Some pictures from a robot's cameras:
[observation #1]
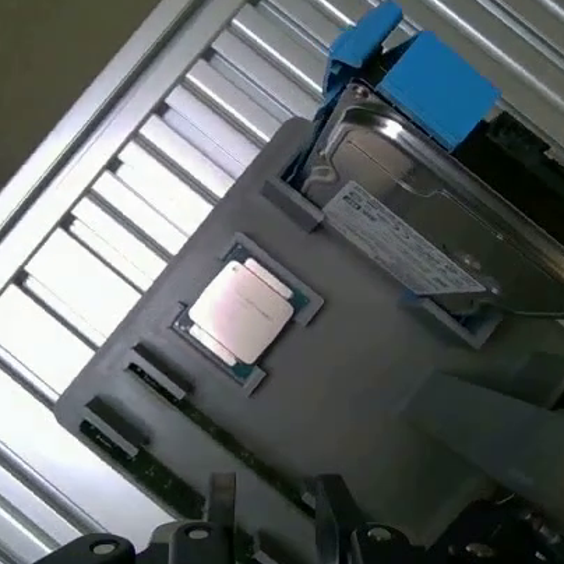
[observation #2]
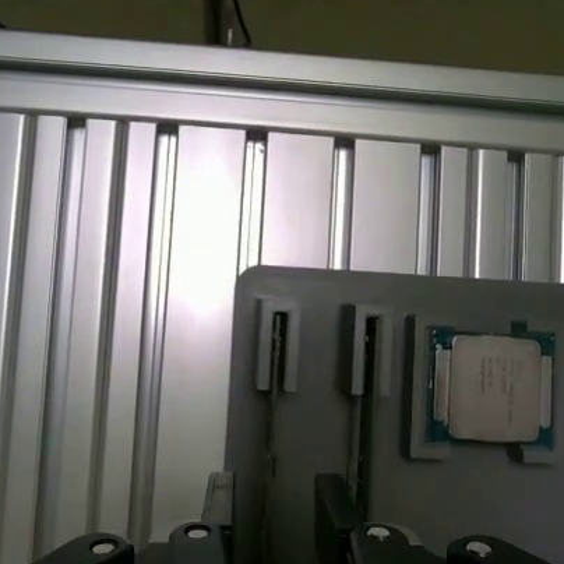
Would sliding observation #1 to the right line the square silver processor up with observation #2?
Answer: yes
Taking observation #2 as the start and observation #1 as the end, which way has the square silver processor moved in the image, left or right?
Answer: left
